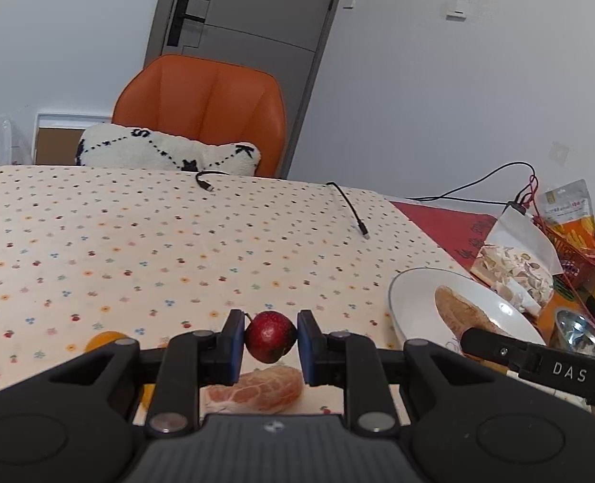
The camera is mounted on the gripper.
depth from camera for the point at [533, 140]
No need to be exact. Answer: 0.80 m
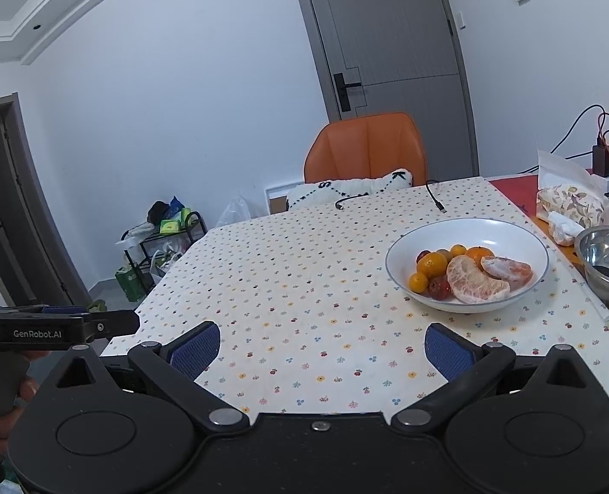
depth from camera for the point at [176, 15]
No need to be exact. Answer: 1.57 m
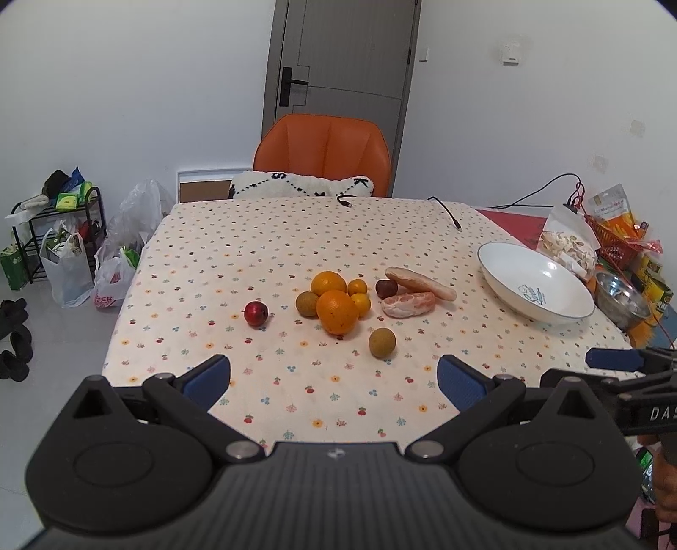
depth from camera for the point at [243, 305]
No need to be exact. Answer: 0.33 m
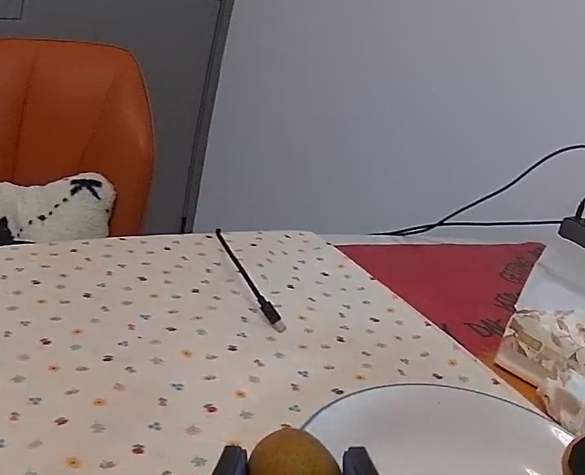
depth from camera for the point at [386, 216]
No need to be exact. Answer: 1.23 m
